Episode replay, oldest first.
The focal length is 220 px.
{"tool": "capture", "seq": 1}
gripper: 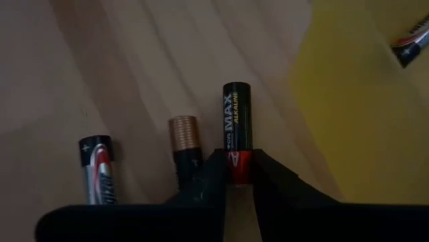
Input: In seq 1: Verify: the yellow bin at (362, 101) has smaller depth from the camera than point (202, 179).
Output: no
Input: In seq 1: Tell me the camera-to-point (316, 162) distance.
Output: Somewhere near 111 mm.
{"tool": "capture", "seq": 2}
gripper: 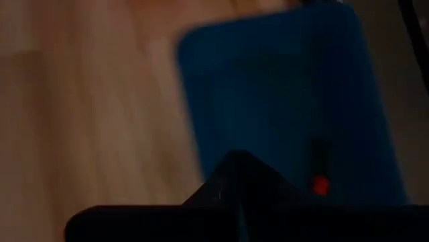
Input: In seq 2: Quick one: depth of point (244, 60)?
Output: The depth is 202 mm.
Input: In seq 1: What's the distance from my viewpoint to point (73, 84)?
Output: Roughly 118 mm.
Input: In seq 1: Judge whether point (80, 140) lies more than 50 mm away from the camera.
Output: yes
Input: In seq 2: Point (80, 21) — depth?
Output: Roughly 200 mm.
